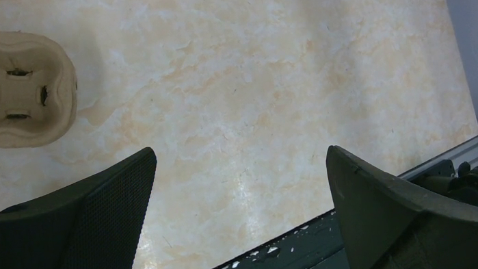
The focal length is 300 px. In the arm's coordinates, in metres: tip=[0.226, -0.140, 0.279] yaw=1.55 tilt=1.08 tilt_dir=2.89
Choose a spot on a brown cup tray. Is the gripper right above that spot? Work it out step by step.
Brown cup tray: pixel (7, 87)
Where the gripper would land: (159, 158)
Gap right in the picture: about -0.161 m
Gap up in the picture: about 0.070 m
Picture right, in the arm's axes = (cos(yaw), sin(yaw)) = (cos(1.55), sin(1.55)) = (0.021, 1.000)
Picture up, in the arm's axes = (-sin(yaw), cos(yaw)) = (-1.000, 0.021)
Move = gap right * picture right + gap up * picture up = -0.161 * (0.021, 1.000) + 0.070 * (-1.000, 0.021) = (-0.073, -0.160) m
New position = tip + move = (0.226, -0.140) + (-0.073, -0.160) = (0.153, -0.300) m
Distance to move = sqrt((-0.073)^2 + (-0.160)^2) = 0.176 m
Lined up (within 0.02 m)? 0.176 >= 0.02, so no
